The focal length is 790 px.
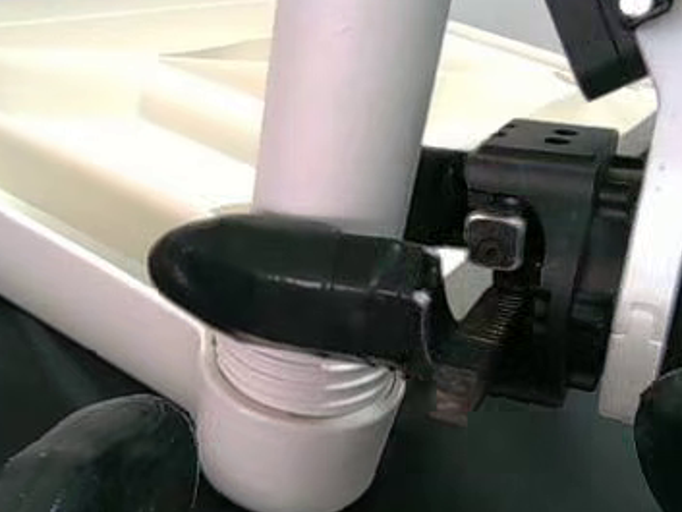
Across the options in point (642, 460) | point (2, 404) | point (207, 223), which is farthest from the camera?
point (2, 404)

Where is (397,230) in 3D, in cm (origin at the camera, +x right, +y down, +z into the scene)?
(1.2, -0.5, 16.8)

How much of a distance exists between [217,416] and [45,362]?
2.81 inches

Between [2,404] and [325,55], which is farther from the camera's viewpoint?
[2,404]

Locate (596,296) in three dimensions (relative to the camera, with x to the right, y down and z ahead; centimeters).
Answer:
(5.1, 0.8, 15.4)

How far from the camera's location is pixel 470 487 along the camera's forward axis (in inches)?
8.49

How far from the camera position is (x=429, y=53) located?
155 mm

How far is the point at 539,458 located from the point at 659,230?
0.366 ft

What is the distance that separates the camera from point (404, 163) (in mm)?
161

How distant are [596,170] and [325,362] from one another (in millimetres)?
67

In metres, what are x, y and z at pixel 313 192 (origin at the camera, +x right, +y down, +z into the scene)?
(-0.005, -0.013, 0.160)

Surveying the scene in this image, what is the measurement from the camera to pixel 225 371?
179mm

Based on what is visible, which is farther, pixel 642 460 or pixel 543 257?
pixel 543 257

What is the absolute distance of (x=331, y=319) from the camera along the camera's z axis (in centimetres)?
14.0

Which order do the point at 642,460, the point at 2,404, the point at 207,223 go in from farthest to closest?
the point at 2,404
the point at 207,223
the point at 642,460

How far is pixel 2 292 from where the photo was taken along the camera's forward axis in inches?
9.59

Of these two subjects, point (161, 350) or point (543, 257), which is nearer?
point (543, 257)

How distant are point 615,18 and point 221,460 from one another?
0.13 meters

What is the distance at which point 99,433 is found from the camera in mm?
79

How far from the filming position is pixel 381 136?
156mm

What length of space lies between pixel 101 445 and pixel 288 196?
9.2 cm

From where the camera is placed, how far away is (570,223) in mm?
153

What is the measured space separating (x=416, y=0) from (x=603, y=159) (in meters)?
0.05
